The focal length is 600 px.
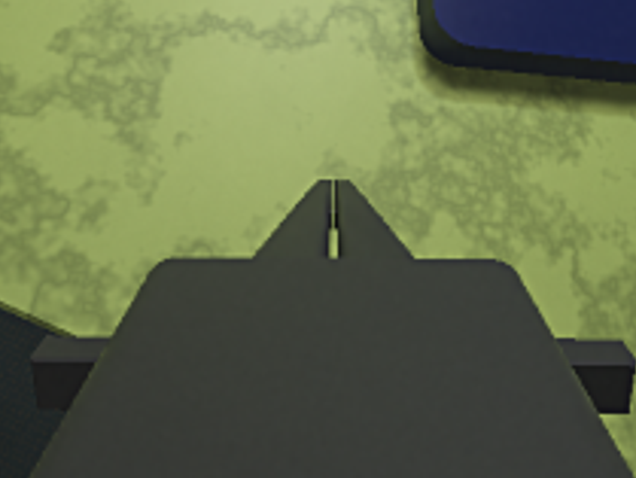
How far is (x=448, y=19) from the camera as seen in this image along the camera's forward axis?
22.5 cm

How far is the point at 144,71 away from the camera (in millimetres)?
223

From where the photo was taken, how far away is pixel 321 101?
0.764 feet

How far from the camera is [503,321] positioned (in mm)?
69

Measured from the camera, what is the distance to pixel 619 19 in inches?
10.17

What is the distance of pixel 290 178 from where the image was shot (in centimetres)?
22.7

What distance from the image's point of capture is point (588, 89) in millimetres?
254
